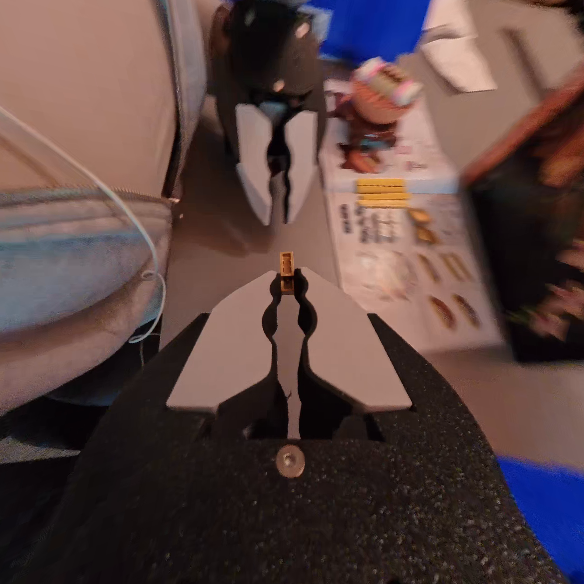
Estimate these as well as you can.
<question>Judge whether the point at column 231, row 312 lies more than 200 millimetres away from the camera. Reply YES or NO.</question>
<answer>NO</answer>
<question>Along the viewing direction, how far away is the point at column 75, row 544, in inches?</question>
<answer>About 1.6 inches</answer>
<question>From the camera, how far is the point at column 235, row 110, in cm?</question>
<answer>About 18.9 centimetres</answer>
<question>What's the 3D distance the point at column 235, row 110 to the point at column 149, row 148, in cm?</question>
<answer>About 8.2 centimetres</answer>
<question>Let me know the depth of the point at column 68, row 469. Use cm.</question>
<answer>About 20.0 centimetres</answer>
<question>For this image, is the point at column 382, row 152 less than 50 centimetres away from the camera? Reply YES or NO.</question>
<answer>YES</answer>
